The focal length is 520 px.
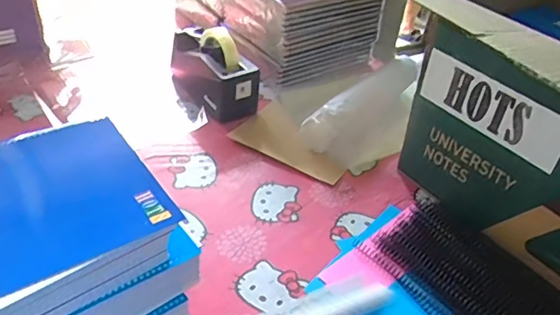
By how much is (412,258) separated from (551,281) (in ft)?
0.568

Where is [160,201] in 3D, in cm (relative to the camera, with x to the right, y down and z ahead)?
(-11.6, 4.3, 50.0)

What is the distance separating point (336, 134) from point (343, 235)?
19.0cm

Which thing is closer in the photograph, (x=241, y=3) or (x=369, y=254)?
(x=369, y=254)

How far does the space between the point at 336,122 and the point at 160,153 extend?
29.0 cm

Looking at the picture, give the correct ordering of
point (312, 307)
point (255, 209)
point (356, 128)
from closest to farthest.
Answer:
point (312, 307)
point (255, 209)
point (356, 128)

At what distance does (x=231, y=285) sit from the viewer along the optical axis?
2.086ft

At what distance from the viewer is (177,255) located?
519mm

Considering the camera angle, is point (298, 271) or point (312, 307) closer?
point (312, 307)

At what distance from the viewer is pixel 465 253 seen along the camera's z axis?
65.1 centimetres

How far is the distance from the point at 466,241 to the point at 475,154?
0.121m

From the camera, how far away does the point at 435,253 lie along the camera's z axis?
66.7 centimetres

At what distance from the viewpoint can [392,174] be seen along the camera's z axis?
2.738 feet

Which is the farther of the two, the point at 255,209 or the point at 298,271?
the point at 255,209

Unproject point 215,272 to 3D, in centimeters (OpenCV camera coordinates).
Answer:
(-8.0, 14.3, 64.1)

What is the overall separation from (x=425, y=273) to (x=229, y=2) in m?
0.672

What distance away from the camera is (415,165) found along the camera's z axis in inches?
32.17

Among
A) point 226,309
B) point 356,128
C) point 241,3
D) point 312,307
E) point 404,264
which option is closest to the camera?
point 312,307

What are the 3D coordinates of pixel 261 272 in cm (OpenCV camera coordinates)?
(-2.4, 14.5, 65.3)

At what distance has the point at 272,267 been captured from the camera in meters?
0.666

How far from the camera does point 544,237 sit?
2.128 ft

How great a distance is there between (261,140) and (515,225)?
0.419 meters

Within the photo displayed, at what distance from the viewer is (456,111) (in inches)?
28.10
